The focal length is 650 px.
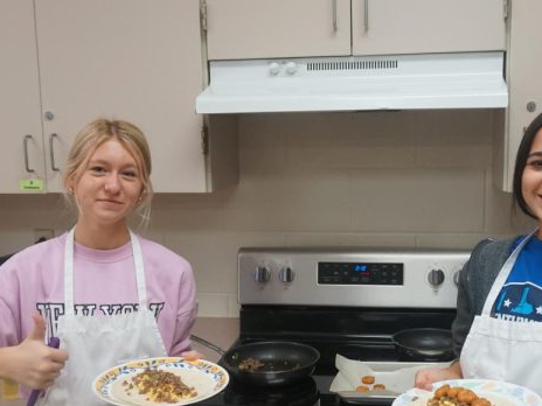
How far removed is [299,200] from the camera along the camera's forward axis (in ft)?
7.11

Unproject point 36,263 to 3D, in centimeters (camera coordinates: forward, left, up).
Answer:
(136, 48, -12)

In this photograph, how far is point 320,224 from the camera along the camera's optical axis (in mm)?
2159

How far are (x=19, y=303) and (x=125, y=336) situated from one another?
22 centimetres

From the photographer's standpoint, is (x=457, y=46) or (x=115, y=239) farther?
(x=457, y=46)

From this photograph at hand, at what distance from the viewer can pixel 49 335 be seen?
1.33 metres

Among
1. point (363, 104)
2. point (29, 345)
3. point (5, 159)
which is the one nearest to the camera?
point (29, 345)

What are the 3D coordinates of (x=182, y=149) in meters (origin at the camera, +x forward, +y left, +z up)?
(1.87, 0.25, 0.15)

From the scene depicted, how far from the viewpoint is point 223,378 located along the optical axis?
4.19 ft

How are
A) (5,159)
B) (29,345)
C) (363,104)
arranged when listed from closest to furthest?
1. (29,345)
2. (363,104)
3. (5,159)

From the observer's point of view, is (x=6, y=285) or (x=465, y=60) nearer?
(x=6, y=285)

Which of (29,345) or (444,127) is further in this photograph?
(444,127)

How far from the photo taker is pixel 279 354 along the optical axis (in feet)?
5.71

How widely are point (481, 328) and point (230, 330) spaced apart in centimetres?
109

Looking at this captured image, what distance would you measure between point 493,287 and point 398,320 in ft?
2.52

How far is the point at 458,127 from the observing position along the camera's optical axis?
2051 millimetres

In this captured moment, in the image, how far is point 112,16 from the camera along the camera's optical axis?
1862mm

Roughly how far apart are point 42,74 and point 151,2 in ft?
1.23

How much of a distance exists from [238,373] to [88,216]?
0.52 meters

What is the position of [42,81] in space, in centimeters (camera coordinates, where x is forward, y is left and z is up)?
(191, 64, 34)

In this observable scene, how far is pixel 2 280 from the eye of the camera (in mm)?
1333

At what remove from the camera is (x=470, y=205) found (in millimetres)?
2055

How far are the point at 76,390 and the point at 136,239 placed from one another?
0.33 meters
